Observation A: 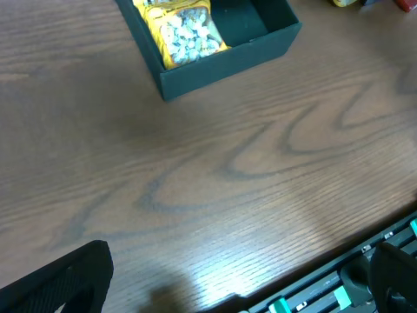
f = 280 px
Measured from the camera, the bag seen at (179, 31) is 38.7 cm away.
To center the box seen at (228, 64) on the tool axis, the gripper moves 1.3 cm left and 1.6 cm up.
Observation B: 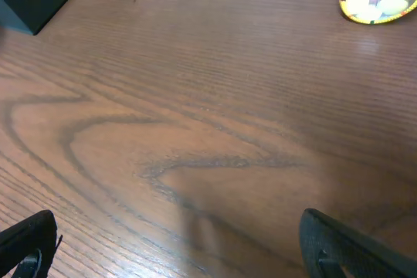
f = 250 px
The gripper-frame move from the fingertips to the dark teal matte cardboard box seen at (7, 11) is 20.2 cm left, 8.5 cm up and 26.0 cm forward.
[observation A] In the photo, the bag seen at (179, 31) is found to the left of the gripper.
